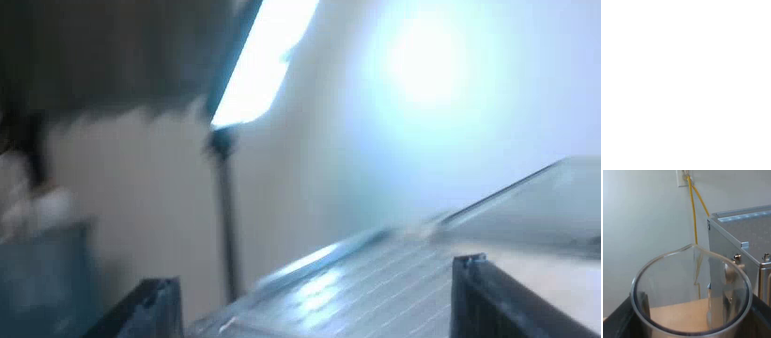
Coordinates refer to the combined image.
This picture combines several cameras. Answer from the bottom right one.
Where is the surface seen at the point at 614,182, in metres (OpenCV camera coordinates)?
(-0.351, -0.346, 1.039)

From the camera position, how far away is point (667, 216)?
1.109m

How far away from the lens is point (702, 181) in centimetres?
108.9

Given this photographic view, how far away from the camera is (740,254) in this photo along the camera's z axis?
0.955 feet

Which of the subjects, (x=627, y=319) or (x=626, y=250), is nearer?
(x=627, y=319)

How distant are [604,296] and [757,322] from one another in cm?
121.4

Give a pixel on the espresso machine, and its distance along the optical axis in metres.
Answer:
(751,240), 0.303 metres

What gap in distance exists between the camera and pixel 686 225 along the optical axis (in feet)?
3.712

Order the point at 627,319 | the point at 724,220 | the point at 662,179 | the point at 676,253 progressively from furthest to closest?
the point at 662,179
the point at 724,220
the point at 676,253
the point at 627,319

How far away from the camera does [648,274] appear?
0.103m

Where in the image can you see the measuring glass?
[691, 275]

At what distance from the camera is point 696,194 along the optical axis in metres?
1.087

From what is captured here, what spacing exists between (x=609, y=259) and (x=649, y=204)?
35.7cm

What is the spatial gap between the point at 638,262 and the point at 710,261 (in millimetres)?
1068

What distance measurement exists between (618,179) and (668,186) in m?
0.241

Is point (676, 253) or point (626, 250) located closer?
point (676, 253)

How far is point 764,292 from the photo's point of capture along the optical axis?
0.244 m

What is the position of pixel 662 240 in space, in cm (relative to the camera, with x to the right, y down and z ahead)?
(-13.1, -7.2, 112.9)

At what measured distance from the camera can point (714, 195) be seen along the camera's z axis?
1.106 metres
